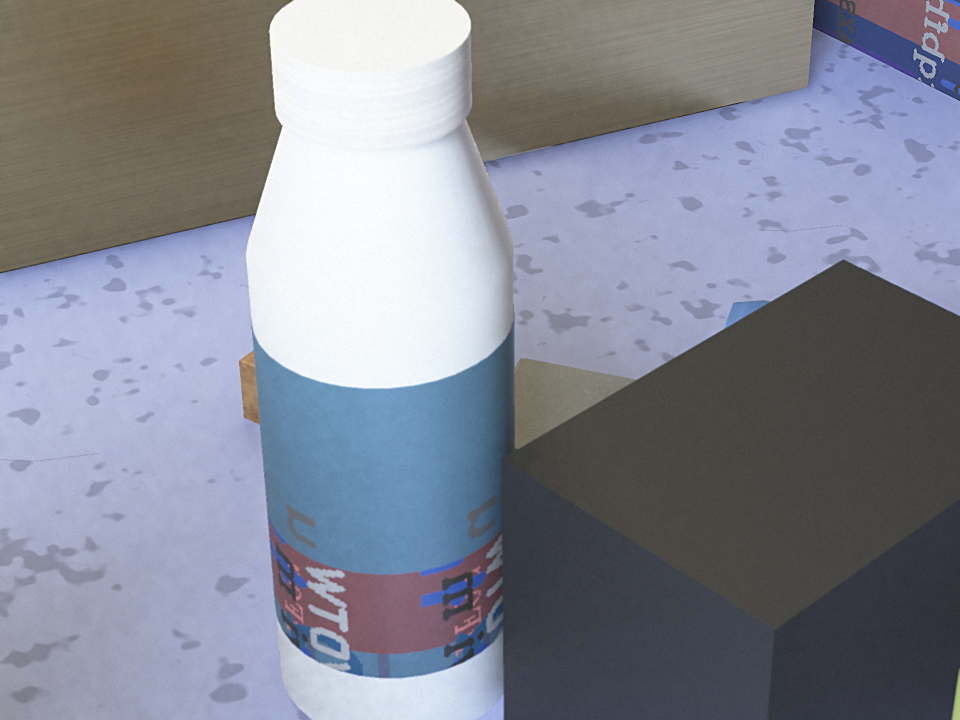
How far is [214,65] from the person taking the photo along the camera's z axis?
50.8cm

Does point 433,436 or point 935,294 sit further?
point 935,294

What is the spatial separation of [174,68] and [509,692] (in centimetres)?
18.4

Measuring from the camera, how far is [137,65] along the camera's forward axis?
0.500 m

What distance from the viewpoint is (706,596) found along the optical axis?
334 millimetres

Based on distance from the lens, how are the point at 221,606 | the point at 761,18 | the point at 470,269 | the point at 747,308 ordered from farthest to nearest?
the point at 761,18, the point at 747,308, the point at 221,606, the point at 470,269

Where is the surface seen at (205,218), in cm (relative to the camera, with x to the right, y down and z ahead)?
(-6.4, -3.3, 52.8)

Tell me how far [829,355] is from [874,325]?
1.3 centimetres

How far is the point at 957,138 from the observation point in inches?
22.23

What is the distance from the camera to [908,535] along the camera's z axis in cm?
34.3

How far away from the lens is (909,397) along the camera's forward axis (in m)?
0.372

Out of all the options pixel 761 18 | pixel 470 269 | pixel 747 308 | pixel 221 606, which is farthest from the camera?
pixel 761 18

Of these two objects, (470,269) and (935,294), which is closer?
(470,269)

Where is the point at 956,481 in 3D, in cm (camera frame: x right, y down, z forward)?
(7.4, 1.9, 35.3)

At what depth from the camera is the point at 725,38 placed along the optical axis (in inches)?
22.16

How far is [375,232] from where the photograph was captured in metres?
0.338

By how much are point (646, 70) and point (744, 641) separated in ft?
0.830

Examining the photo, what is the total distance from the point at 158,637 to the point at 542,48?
193mm

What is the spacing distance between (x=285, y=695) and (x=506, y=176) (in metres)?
0.188

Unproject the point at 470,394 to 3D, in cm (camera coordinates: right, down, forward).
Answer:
(-0.2, 0.5, 35.6)

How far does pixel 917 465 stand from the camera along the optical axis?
0.357m

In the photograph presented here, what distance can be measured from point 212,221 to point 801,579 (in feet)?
0.765
